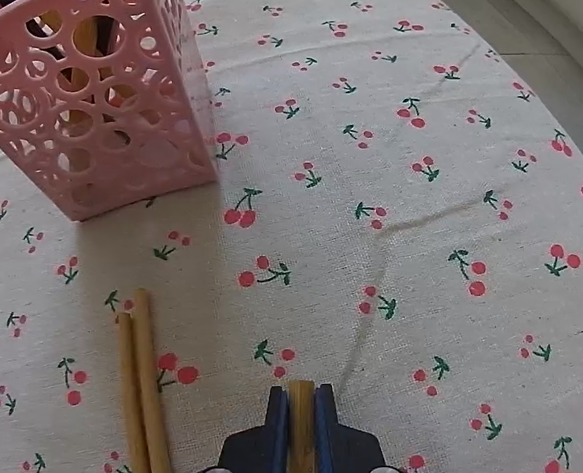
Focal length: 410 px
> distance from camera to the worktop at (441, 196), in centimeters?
15.0 cm.
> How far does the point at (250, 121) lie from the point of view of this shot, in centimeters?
17.6 cm.
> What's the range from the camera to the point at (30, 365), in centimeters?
13.1 cm.
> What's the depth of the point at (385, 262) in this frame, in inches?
5.5 in.
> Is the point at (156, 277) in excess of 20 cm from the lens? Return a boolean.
False
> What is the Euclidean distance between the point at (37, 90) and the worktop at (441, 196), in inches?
5.7 in.
